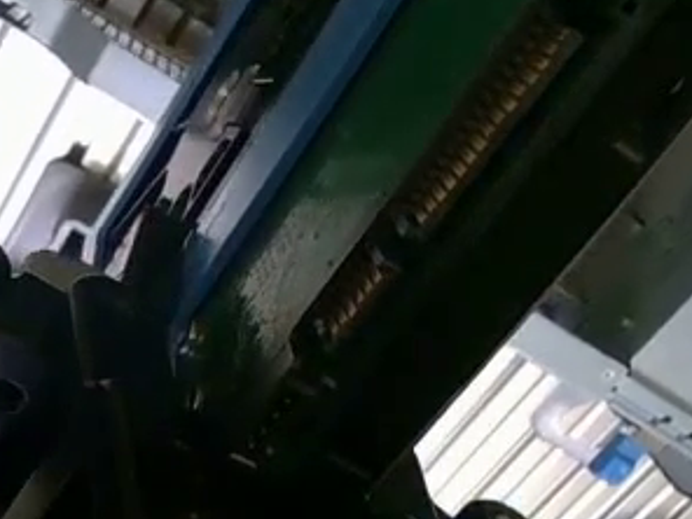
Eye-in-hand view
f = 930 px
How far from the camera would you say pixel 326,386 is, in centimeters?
10.6
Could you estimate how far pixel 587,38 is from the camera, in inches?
3.8
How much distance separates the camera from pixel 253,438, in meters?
0.107
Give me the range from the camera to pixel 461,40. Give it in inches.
4.1
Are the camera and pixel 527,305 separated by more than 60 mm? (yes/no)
yes
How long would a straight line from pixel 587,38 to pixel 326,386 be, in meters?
0.045
